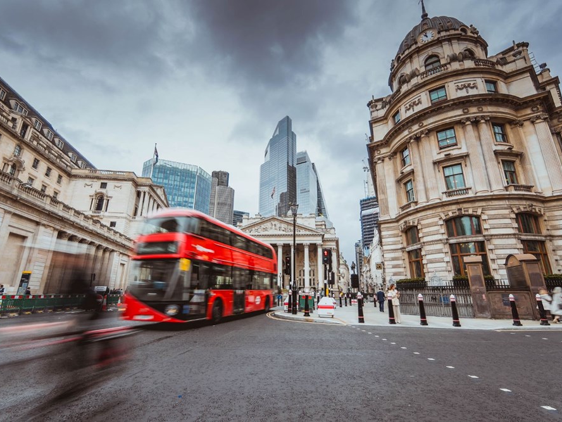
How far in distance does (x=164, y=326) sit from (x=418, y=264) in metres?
18.7

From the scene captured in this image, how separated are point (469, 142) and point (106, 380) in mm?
24742

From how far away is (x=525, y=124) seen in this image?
70.2 feet

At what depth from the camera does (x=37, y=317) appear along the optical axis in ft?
42.8

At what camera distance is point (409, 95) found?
24566 mm

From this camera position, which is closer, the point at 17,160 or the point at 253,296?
the point at 253,296

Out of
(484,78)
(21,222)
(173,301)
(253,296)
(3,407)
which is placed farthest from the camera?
(484,78)

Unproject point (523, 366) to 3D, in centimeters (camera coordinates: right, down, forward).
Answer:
(434, 279, 487)

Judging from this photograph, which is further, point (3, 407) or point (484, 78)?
point (484, 78)

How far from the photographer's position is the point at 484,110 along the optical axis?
21.1 metres

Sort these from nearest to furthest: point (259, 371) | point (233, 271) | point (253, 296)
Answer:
point (259, 371), point (233, 271), point (253, 296)

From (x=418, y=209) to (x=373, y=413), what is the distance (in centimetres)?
2064

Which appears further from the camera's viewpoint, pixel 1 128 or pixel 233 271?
pixel 1 128

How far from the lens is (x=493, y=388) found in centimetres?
366

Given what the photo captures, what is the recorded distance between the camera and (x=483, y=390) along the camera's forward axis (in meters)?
3.59

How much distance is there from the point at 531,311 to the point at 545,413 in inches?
552

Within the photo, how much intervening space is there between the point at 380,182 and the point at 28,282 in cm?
2947

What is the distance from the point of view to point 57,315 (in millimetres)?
13338

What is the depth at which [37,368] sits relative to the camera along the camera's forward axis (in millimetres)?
4369

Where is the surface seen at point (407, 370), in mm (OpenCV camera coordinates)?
(2119, 2683, 4532)

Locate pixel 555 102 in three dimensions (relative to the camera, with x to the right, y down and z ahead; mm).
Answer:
(27320, -10781, 27029)

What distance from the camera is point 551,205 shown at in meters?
19.0

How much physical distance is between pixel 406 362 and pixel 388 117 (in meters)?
27.1
